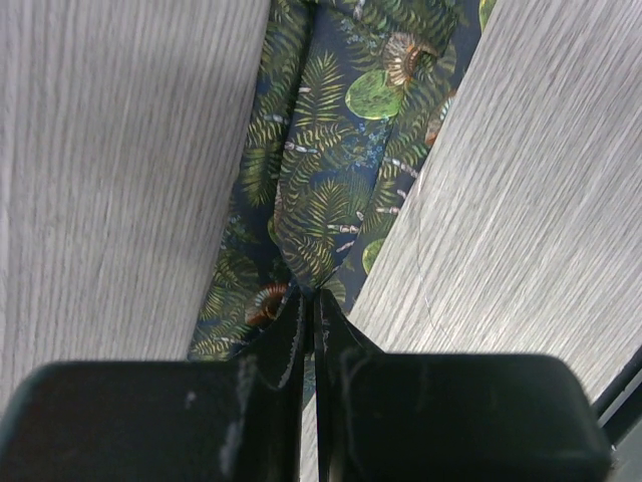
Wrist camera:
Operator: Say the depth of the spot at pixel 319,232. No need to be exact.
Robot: approx. 131 millimetres
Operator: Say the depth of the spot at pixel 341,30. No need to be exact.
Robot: approx. 110 millimetres
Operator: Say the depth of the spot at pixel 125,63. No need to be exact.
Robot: approx. 118 millimetres
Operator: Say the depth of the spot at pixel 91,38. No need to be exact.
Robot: approx. 114 millimetres
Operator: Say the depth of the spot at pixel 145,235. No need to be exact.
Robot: approx. 142 millimetres
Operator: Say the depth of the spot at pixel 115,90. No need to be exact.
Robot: approx. 121 millimetres
